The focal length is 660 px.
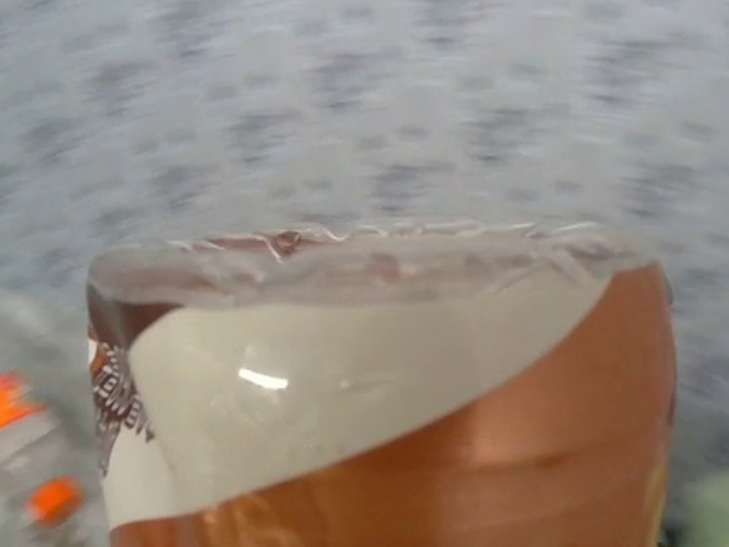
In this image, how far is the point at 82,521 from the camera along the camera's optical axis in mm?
467

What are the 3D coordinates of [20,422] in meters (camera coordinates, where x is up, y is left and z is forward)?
(-0.108, 0.249, 0.466)

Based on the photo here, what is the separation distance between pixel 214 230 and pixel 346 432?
1.734 feet

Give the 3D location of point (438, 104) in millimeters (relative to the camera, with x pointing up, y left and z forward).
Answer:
(116, -51, 458)

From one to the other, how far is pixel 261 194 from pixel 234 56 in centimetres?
10.7

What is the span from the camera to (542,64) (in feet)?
1.404

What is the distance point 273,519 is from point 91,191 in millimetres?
579

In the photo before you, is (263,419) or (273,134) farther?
(273,134)

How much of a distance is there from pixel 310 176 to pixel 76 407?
0.909 feet

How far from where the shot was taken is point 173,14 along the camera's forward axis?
1.550 feet

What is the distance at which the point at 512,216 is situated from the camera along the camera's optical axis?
488mm

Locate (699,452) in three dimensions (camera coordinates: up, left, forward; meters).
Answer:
(-0.158, -0.296, 0.558)

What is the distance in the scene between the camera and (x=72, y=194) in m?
0.581

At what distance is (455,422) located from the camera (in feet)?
0.167

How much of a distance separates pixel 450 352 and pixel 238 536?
2.2 centimetres

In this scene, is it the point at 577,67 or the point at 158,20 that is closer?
the point at 577,67

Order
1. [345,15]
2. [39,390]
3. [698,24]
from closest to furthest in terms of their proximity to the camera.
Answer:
[698,24] → [345,15] → [39,390]

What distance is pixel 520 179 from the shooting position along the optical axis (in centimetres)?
47.1

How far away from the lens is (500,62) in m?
0.434

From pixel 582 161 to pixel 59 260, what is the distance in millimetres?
477

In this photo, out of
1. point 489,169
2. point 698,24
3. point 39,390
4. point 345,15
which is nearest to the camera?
point 698,24

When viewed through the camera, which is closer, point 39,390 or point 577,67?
point 577,67

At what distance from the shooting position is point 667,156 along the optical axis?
43.8 cm
